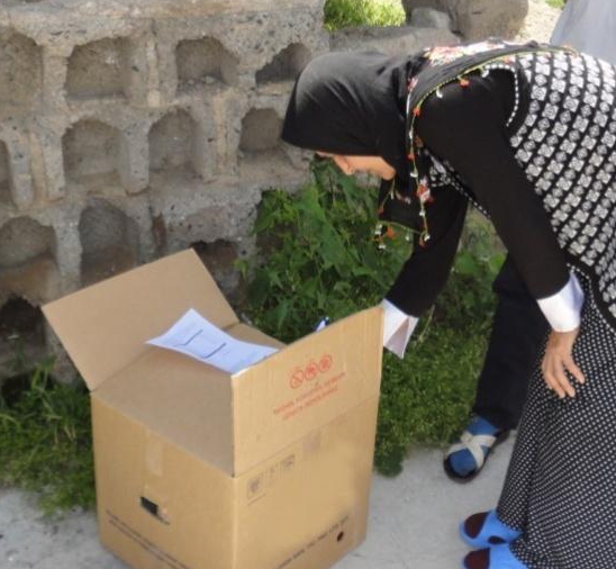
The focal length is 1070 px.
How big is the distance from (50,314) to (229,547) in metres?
0.69

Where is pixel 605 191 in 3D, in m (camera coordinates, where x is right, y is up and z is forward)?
(0.61, 0.19, 2.18)

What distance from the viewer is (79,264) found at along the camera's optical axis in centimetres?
331

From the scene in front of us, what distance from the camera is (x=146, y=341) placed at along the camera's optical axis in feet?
9.02

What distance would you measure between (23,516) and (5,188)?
0.99 metres

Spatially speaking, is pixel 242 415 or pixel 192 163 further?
pixel 192 163

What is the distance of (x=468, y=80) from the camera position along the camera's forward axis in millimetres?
2083

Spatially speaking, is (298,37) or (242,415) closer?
(242,415)

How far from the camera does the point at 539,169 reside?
2.16 metres

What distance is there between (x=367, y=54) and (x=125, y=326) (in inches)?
37.5

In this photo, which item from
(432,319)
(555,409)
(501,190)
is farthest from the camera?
(432,319)

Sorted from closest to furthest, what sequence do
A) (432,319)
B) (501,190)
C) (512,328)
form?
(501,190) < (512,328) < (432,319)

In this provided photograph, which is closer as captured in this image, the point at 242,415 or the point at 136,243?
the point at 242,415

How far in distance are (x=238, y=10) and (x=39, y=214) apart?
33.7 inches

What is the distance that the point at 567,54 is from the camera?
2.22 meters

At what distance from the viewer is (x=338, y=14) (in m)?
5.60

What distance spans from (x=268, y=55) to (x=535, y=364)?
131 cm

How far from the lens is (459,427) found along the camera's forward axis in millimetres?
3296

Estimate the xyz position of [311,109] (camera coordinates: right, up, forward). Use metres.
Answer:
(0.01, 0.37, 2.22)

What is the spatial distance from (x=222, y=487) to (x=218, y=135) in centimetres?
135

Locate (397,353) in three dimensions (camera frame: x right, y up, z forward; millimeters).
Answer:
(219, -168, 2634)

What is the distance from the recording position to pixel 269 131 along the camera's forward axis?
11.9ft

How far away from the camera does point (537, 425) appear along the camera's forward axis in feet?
8.59
